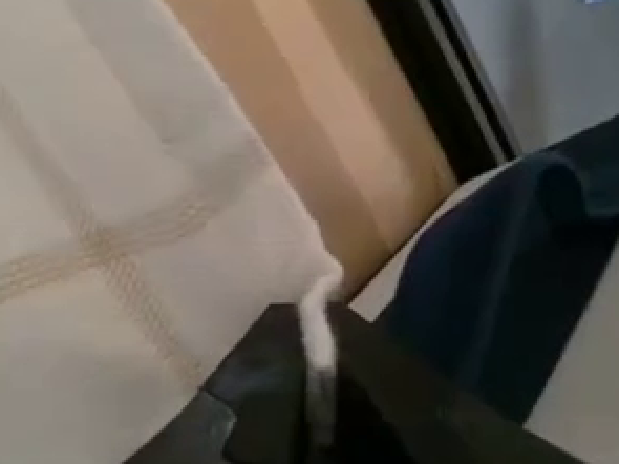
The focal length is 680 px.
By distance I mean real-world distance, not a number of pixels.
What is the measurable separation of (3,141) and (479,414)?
0.123 m

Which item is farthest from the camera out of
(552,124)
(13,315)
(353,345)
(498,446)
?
(552,124)

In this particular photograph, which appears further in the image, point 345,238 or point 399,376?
point 345,238

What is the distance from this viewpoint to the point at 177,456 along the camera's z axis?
0.059m

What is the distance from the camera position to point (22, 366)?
145 mm

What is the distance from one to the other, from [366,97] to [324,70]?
21 mm

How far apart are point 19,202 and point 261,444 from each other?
0.359 feet

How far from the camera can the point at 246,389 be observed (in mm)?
74

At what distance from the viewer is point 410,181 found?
0.256 m

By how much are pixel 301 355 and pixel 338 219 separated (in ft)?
0.481

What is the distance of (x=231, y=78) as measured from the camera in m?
0.206

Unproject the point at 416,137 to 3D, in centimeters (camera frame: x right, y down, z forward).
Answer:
(3.9, -3.6, 26.1)

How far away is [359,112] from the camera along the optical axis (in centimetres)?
24.2

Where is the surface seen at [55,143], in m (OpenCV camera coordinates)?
(-0.060, -0.021, 0.154)

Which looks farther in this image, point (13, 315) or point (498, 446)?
point (13, 315)

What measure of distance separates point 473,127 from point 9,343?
195 mm

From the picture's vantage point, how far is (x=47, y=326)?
0.488ft

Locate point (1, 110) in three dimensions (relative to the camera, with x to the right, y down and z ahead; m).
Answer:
(-0.071, -0.028, 0.149)

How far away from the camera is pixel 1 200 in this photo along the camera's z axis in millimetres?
147

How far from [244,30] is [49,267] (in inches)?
4.00

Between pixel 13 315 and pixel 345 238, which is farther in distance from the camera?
pixel 345 238

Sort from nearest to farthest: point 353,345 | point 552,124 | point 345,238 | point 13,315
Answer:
point 353,345 < point 13,315 < point 345,238 < point 552,124

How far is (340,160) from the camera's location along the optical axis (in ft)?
0.765
